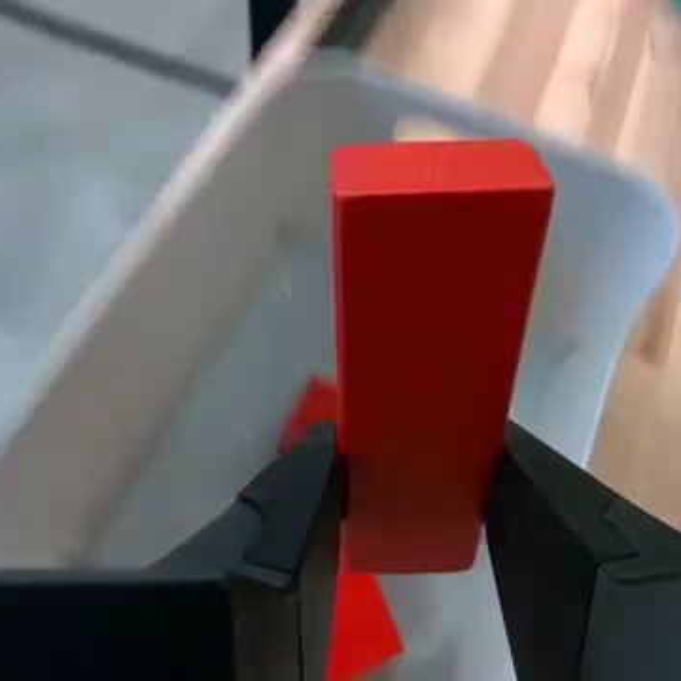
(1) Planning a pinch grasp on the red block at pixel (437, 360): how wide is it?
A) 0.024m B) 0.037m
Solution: A
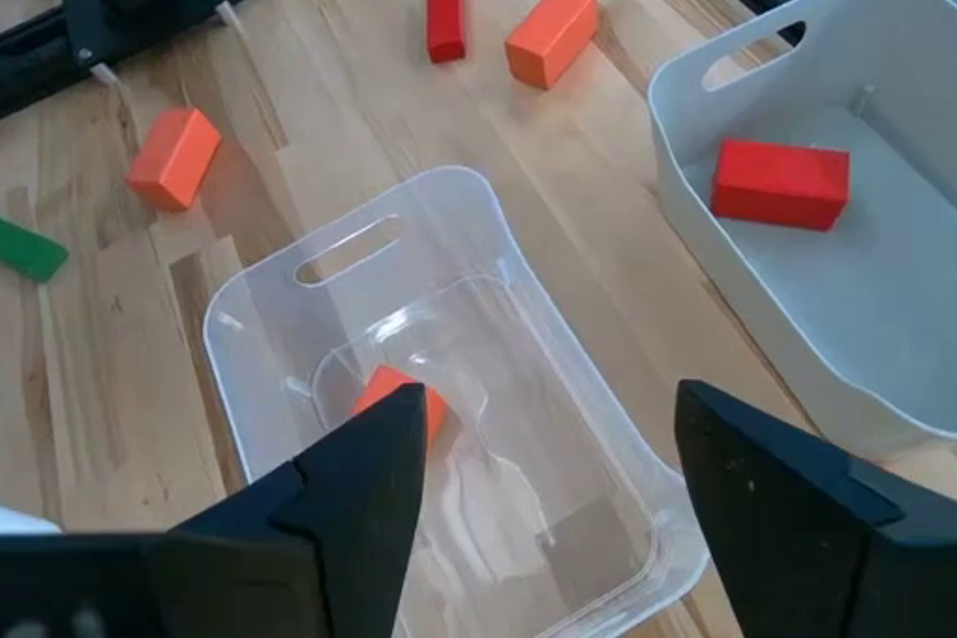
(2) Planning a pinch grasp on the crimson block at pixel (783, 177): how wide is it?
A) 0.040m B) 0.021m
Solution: A
